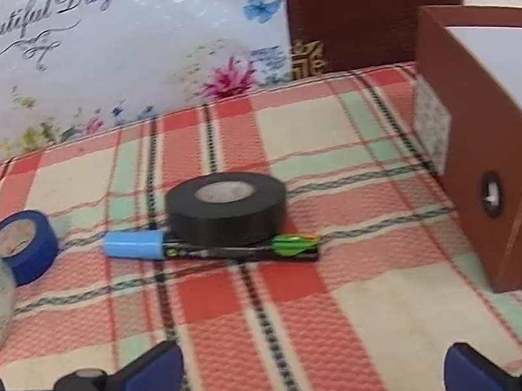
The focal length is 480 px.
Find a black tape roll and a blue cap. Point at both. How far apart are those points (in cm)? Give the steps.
Black tape roll: pixel (225, 208), depth ≈ 26.9 cm
Blue cap: pixel (121, 243), depth ≈ 27.8 cm
Offset in the image plane ≈ 7.0 cm
Depth offset = 27.8 - 26.9 = 0.9 cm
Total distance = sqrt(offset in the image plane^2 + depth offset^2) = sqrt(7.0^2 + 0.9^2) = 7.1 cm
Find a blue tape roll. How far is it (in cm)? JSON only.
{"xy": [24, 239], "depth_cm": 27.6}
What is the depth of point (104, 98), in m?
0.410
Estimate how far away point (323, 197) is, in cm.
31.8
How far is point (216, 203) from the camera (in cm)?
27.3
